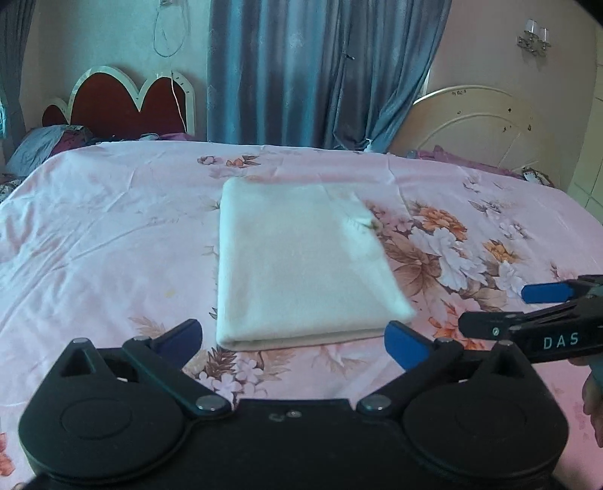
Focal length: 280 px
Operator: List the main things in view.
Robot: A folded white cloth item on a pink floral sheet, two headboards, blue-grey curtains, a wall light, and black grippers with blue pads.
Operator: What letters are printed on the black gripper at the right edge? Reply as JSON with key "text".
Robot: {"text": "DAS"}
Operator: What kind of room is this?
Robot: a bedroom
Operator: Is the bed at [94, 226] at less than 8 in from the camera?
Robot: Nope.
Operator: So how far away from us is the cream-white garment at [302, 260] in this picture?
Robot: 11.1 in.
Operator: Is point [386, 58] less than 30 in from the camera?
Robot: Nope.
